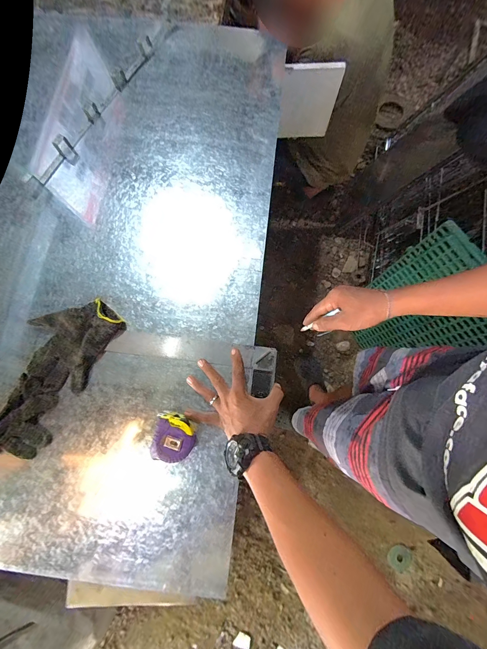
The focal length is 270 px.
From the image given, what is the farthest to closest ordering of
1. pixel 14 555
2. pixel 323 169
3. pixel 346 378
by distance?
pixel 346 378
pixel 323 169
pixel 14 555

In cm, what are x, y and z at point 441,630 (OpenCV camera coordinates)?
(15.5, 24.1, 21.3)

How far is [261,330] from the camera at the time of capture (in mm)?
1310

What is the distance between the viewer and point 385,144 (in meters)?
1.42

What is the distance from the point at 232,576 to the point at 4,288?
4.347ft

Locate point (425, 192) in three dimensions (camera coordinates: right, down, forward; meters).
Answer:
(0.792, -0.573, 1.183)

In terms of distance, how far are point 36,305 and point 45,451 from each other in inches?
10.95

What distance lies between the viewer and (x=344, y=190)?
1492 mm

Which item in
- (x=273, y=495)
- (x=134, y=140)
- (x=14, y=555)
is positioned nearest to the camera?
(x=273, y=495)

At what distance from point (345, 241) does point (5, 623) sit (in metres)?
1.76

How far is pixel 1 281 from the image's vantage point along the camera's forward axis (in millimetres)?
552

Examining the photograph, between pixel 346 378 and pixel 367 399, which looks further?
pixel 346 378

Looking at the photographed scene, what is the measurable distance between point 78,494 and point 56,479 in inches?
1.91

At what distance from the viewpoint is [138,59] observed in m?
0.65

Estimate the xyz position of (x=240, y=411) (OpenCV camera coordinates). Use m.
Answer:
(-0.004, 0.142, 0.442)

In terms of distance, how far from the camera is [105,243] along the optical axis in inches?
22.22

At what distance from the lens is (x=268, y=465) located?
0.38 m

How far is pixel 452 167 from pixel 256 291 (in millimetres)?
1094

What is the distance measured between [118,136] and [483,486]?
0.85m

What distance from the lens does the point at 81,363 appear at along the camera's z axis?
497mm

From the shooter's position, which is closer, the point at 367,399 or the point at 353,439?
the point at 353,439

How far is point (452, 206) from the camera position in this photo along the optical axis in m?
1.02

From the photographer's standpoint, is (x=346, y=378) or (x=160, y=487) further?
(x=346, y=378)
